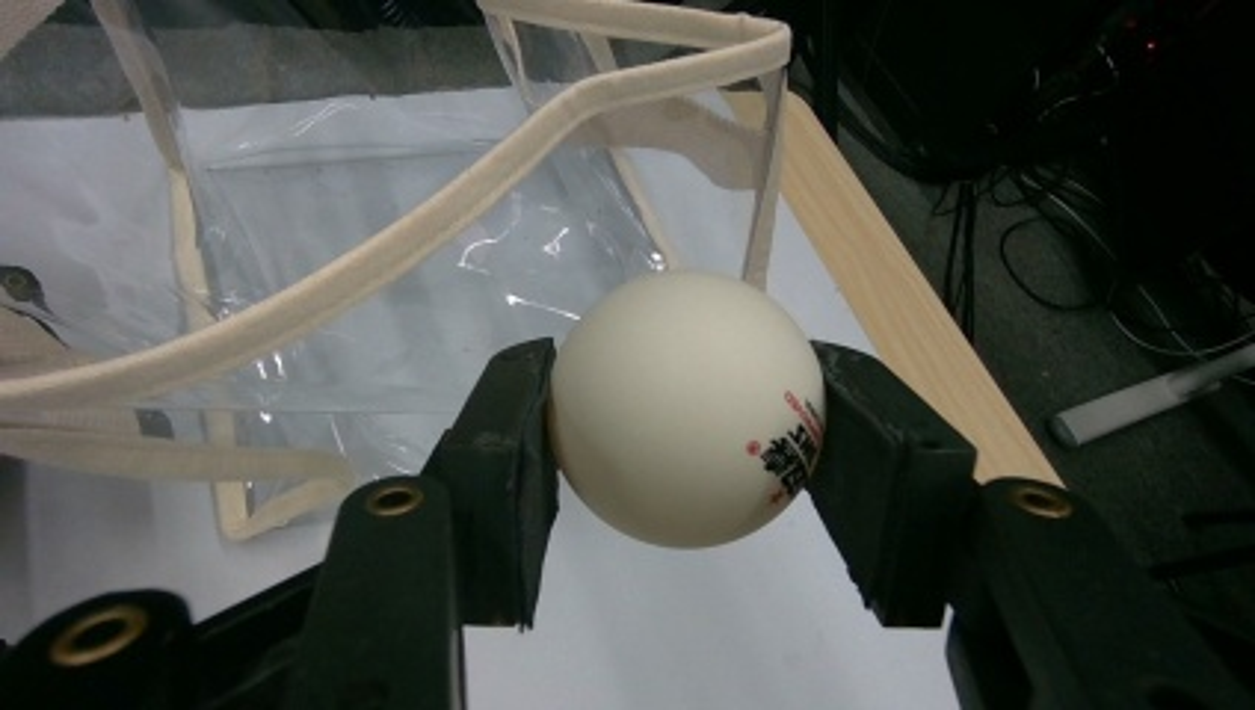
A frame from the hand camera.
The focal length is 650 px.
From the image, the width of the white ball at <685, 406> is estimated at 3.6 cm.
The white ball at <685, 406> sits 7.9 cm from the camera.
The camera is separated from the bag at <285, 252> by 33.1 cm.
